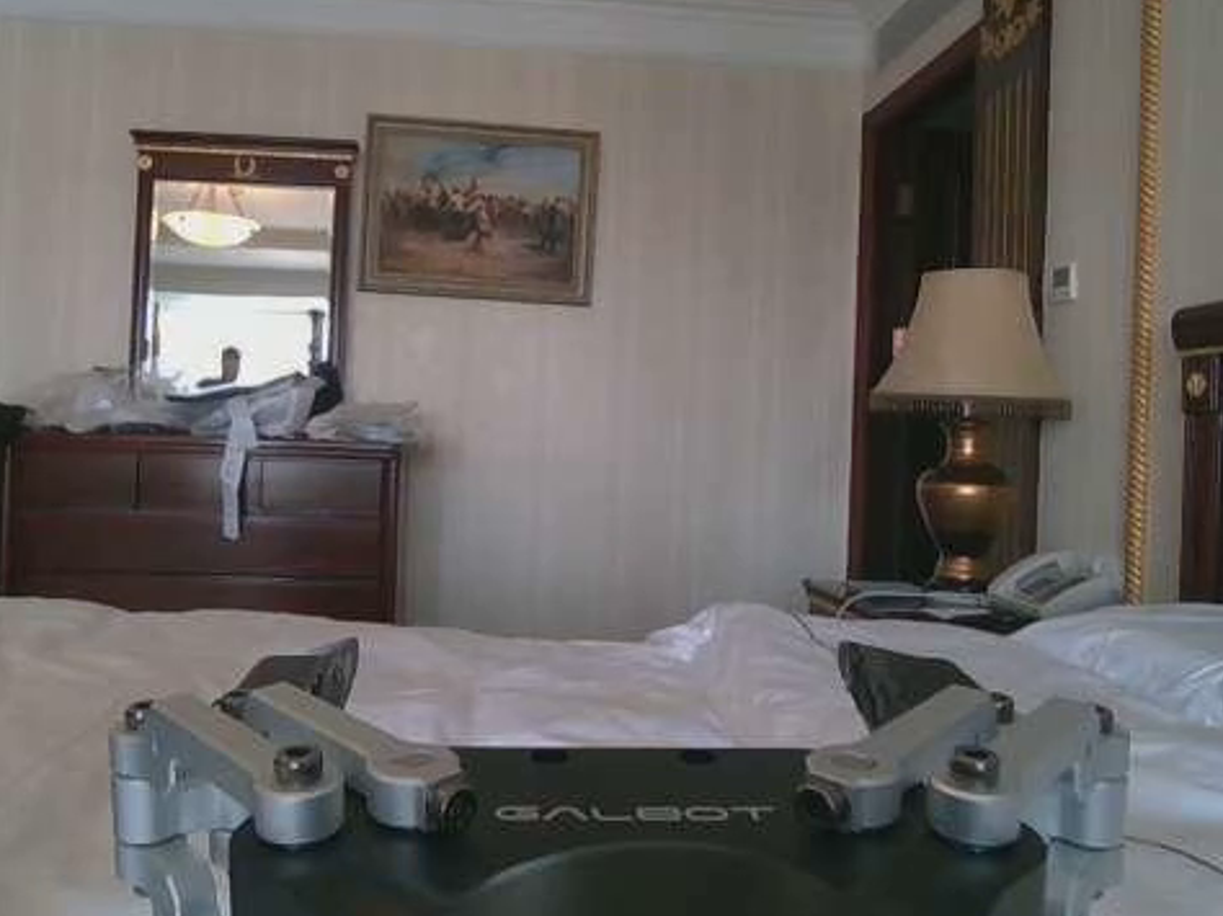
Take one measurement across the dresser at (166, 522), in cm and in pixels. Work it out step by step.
Real span ≈ 115.9 cm
Edges: (2, 515), (397, 533)
Apparent span = √((397 − 2)² + (533 − 515)²) = 395 px
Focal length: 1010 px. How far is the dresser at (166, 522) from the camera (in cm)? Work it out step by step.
Distance from the camera = focal length × real span ÷ apparent span = 1010 × 115.9 ÷ 395 = 296.4 cm
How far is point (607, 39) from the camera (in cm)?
361.8
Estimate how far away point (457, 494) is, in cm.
355.8
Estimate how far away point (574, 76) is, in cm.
360.8
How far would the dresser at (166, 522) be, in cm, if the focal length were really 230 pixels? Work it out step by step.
Distance from the camera = focal length × real span ÷ apparent span = 230 × 115.9 ÷ 395 = 67.5 cm
